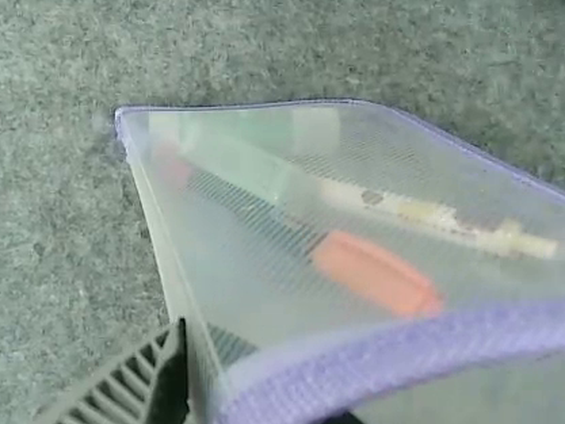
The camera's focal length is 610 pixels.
Tell me the distance from the viewpoint to the spot at pixel (69, 281).
Answer: I'd estimate 26.3 centimetres.
Tell me the distance from the viewpoint to the spot at pixel (38, 241).
Answer: I'd estimate 26.3 centimetres.
Tell me the distance from the viewpoint to the spot at pixel (377, 34).
Answer: I'd estimate 30.6 centimetres.
Tell me the distance from the viewpoint to the spot at pixel (350, 8).
Answer: I'd estimate 30.5 centimetres.
Tell me the distance from the viewpoint to the spot at pixel (99, 164).
Answer: I'd estimate 27.3 centimetres.
Tell me the distance from the viewpoint to the spot at pixel (114, 170).
Answer: I'd estimate 27.4 centimetres.
